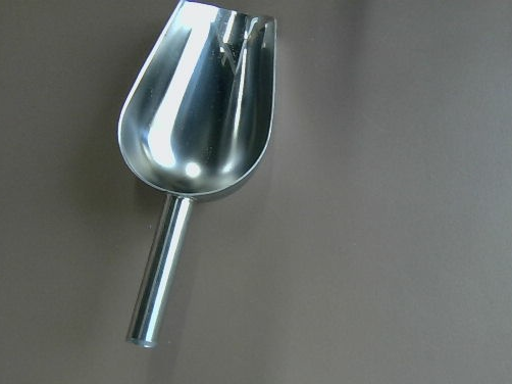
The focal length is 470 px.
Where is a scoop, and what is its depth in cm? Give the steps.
Location: (195, 117)
Opposite edges: (118, 140), (228, 192)
Apparent span = √((228 − 118)² + (192 − 140)²) = 122 px
True span ≈ 7.3 cm
Distance from the camera = focal length × true span / apparent span = 470 × 7.3 / 122 = 28.1 cm
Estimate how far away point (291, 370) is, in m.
0.324
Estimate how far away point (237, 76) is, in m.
0.320
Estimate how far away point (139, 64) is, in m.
0.336
